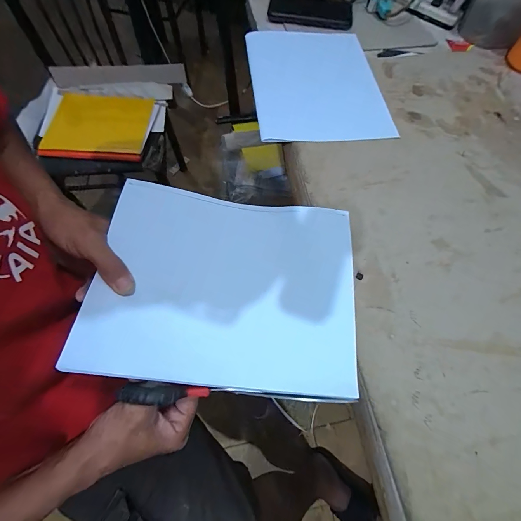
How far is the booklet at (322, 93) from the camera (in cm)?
48.9
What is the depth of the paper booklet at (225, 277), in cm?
31.3
